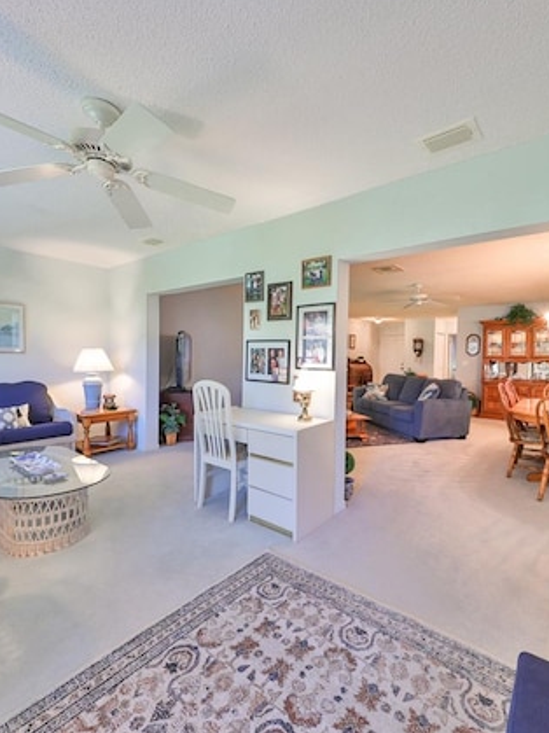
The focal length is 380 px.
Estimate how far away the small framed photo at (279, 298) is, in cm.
321.9
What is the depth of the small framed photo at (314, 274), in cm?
297.1
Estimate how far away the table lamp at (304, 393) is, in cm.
291.0
